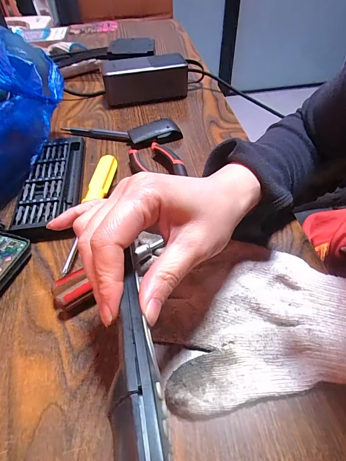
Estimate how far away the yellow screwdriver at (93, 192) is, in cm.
29.2
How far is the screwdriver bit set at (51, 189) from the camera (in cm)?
32.2
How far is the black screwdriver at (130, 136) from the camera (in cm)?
39.5
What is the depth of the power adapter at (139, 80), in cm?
46.6
